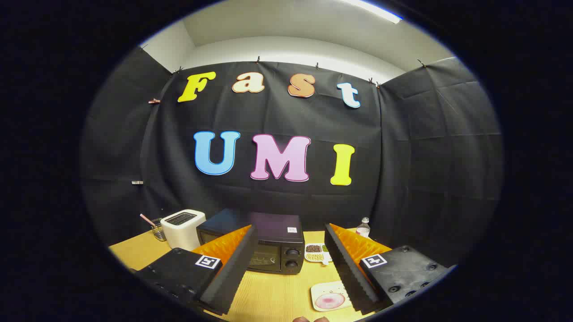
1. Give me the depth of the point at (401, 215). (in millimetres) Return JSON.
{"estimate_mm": 749}
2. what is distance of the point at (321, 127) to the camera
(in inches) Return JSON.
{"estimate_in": 37.3}
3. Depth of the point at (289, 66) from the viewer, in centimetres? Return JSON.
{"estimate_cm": 92.8}
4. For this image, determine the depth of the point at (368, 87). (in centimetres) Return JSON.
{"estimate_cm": 103.5}
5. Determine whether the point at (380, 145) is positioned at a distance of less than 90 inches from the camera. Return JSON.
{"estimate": true}
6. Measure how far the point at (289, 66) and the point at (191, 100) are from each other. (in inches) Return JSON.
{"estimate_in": 32.7}
